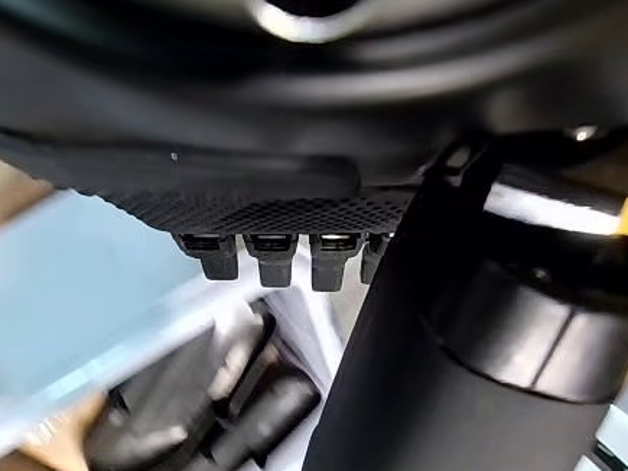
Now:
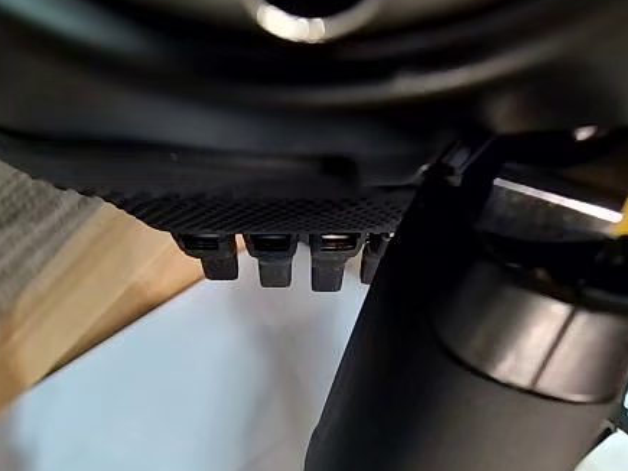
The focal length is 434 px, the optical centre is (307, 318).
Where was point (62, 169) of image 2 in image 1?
on the gripper
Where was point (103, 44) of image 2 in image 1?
on the gripper
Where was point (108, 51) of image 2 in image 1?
on the gripper
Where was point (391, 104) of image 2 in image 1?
on the gripper
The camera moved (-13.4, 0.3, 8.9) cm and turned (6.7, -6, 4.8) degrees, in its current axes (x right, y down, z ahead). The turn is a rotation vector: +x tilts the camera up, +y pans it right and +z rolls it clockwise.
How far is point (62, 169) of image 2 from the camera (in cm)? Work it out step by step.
Match in image 1: it moves with the camera, so can't triangulate
Depth ≈ 5.6 cm
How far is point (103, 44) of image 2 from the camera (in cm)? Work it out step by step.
Match in image 1: it moves with the camera, so can't triangulate
Depth ≈ 4.2 cm
